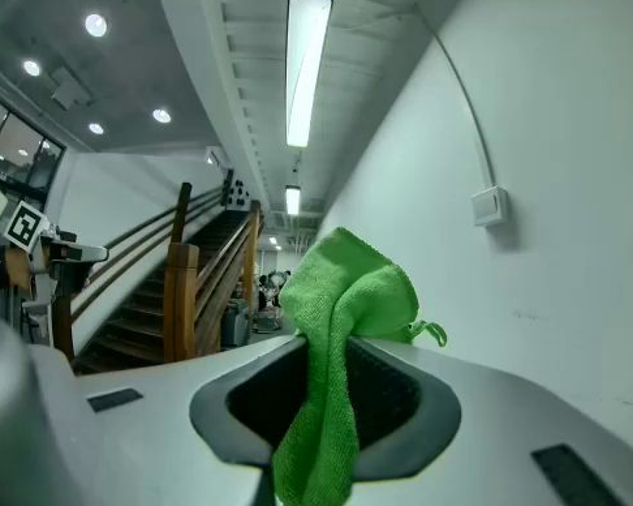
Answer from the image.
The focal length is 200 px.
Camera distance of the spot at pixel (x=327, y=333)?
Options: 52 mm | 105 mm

105 mm

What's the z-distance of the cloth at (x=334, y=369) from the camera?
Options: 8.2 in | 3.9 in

3.9 in

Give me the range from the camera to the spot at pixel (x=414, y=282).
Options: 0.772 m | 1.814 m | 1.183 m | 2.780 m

0.772 m

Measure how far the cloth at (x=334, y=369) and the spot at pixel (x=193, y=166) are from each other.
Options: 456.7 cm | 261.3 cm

456.7 cm

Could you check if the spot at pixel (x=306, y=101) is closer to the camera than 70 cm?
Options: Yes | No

No

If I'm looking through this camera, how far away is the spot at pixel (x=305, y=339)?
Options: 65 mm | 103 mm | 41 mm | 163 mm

103 mm

